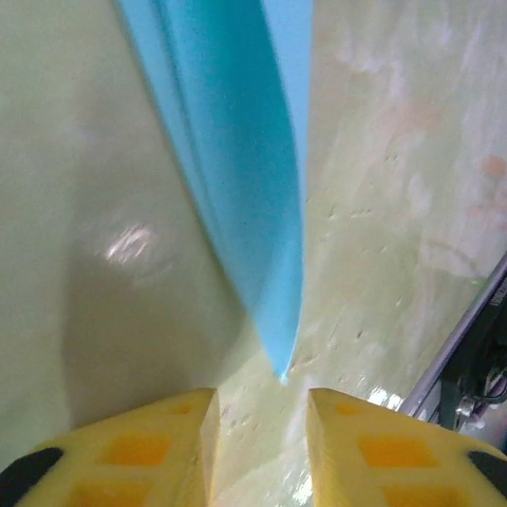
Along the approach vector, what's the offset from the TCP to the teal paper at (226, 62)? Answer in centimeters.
1.4 cm.

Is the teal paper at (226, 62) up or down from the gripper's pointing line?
Up.

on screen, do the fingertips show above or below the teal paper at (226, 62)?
Below.

